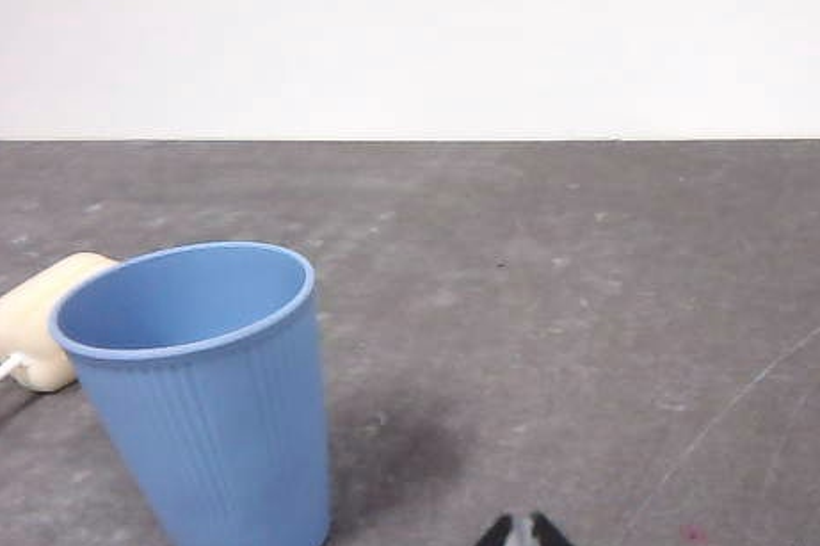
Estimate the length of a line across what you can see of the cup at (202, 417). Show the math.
True span ≈ 6.9 cm
Edge pixels: (124, 461), (318, 353)
Span in the image = √((318 − 124)² + (461 − 353)²) = 222 px
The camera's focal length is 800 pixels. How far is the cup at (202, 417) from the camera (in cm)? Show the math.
Depth = focal length × true span / span in the image = 800 × 6.9 / 222 = 24.9 cm
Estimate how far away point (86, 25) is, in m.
0.758
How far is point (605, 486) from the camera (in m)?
0.329
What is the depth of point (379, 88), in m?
0.742
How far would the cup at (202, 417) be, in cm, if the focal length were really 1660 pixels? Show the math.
Depth = focal length × true span / span in the image = 1660 × 6.9 / 222 = 51.6 cm
